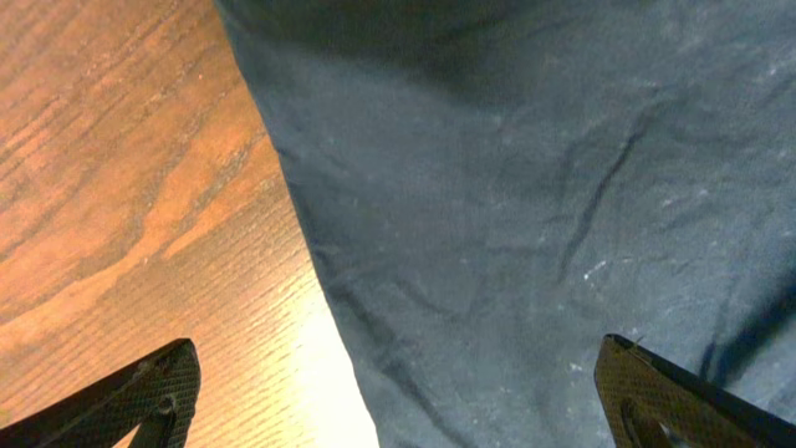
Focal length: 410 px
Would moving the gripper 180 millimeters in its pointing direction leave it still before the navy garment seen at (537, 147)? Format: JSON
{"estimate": false}

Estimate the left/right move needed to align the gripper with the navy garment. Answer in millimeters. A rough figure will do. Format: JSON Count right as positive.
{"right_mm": 60}

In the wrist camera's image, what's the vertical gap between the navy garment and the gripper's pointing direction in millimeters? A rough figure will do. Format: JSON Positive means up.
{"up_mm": 29}

